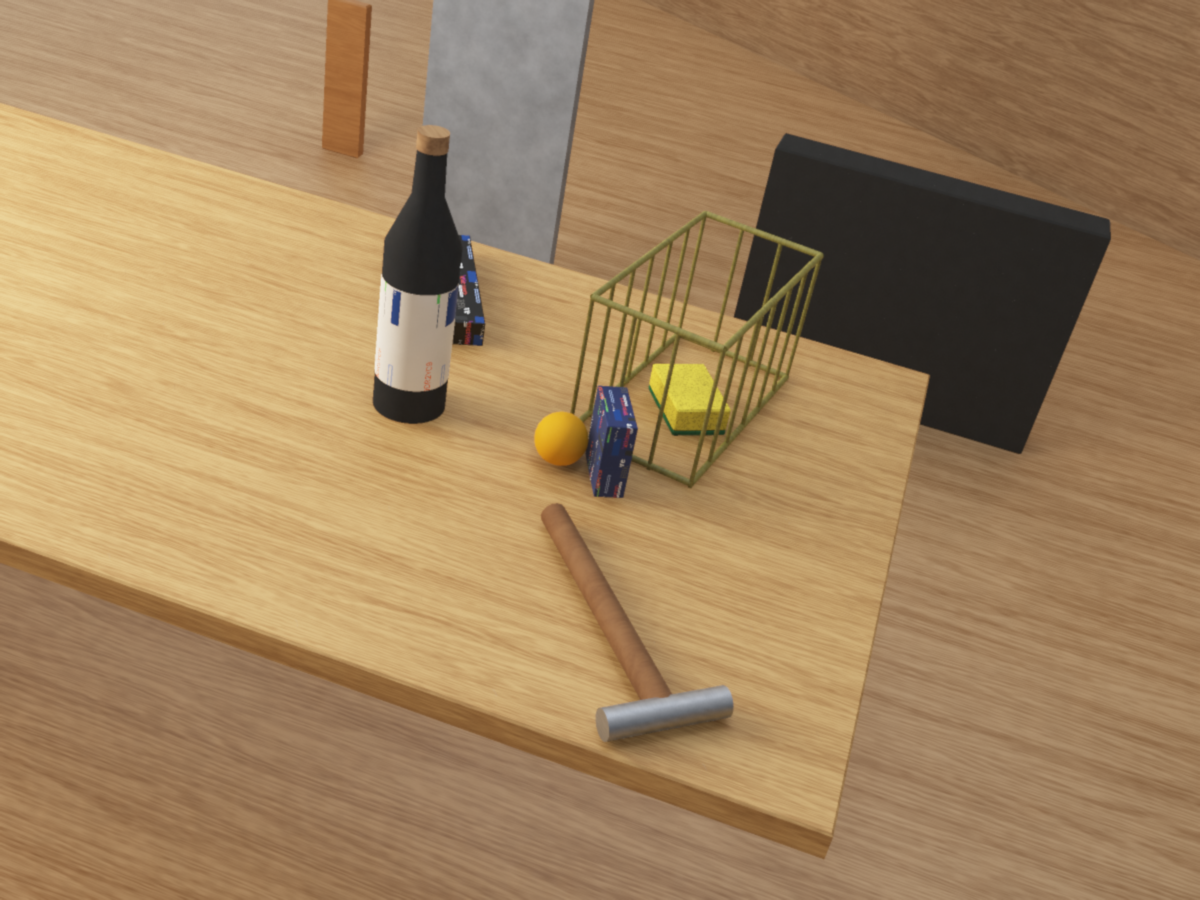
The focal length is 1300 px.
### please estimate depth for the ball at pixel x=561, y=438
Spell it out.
One hundred twenty-eight centimetres

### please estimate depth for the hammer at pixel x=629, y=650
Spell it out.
One hundred eight centimetres

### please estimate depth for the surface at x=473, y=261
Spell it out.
One hundred fifty-nine centimetres

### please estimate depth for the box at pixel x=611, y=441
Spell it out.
One hundred twenty-five centimetres

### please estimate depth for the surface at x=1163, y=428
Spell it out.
Three hundred centimetres

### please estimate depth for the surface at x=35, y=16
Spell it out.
Four hundred two centimetres

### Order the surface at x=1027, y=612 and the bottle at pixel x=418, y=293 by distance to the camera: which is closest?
The bottle at pixel x=418, y=293

